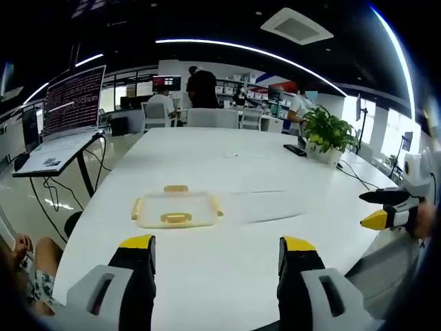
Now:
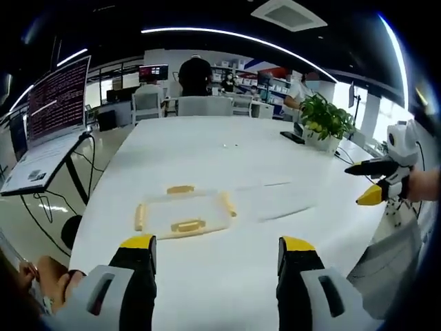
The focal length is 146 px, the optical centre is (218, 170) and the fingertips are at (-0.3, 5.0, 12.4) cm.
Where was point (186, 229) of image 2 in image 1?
[174, 220]
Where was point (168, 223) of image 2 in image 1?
[159, 214]
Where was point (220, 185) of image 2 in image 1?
[214, 189]
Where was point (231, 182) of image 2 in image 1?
[227, 186]
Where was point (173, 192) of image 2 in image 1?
[170, 190]
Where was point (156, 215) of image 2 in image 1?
[150, 207]
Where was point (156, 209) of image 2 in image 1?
[151, 203]
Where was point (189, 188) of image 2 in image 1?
[184, 188]
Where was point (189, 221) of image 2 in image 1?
[177, 213]
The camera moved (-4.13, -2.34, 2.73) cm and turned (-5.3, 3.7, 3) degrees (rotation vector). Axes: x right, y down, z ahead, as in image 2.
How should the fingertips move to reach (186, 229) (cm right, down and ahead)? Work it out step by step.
Same point in image 1: (174, 220)
Lens distortion: small
Corrected for the turn = (174, 220) rotated by (5.3, -3.7, -3) degrees = (167, 209)
Shift in y = 209 - 229 = -20 px
Pixels from centre = 209 - 170 = 39 px
Depth = (focal length * move down - pixels from centre * move ahead) / shift = (146 * (-2.34) - 39 * 2.73) / (-20) = (-341.64 - 106.47) / (-20) = -448.11 / (-20) = 22.4 cm
Right of the camera ~ -5.3 cm
Down from the camera ~ 9.6 cm
From the fingertips = (right, down, depth) - fingertips = (-5.3, 9.6, 22.4) - (-0.3, 5.0, 12.4) = (-5.0, 4.6, 10.0) cm
If I closed now, would that point be between the fingertips? no
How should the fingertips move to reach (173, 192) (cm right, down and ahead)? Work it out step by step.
Same point in image 1: (170, 190)
Lens distortion: too large to triangulate
Depth ~ 30.0 cm
Right of the camera ~ -9.5 cm
Down from the camera ~ 4.5 cm
From the fingertips = (right, down, depth) - fingertips = (-9.5, 4.5, 30.0) - (-0.3, 5.0, 12.4) = (-9.2, -0.5, 17.6) cm
If I closed now, would that point be between the fingertips? no
